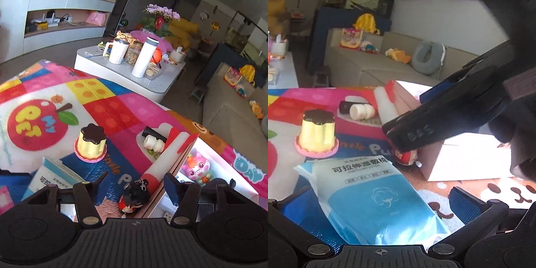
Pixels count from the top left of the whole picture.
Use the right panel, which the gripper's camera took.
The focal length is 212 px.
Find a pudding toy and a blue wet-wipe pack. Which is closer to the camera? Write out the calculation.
Pudding toy: at (317, 130), depth ≈ 23.2 cm
Blue wet-wipe pack: at (377, 198), depth ≈ 14.0 cm
Depths: 14.0 < 23.2
Closer to the camera: blue wet-wipe pack
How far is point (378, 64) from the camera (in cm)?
153.8
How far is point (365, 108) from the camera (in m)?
0.352
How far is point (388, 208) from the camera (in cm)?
13.3
